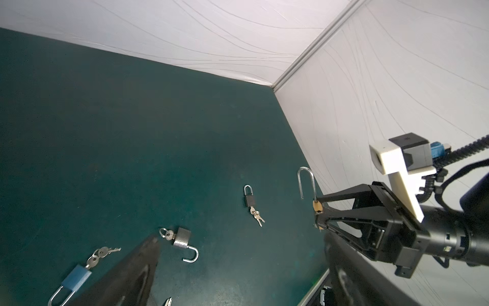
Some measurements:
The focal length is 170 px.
Sorting the image centre and the key at (104, 251) by x descending, which comes first, the object or the centre? Answer in JSON.
Answer: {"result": "the centre"}
From the camera's view, which side of the grey padlock at (182, 236) faces away from the key at (104, 251), left or right, so a sideways reach there won't hit the key at (104, 251)? Answer in JSON.
Answer: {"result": "right"}
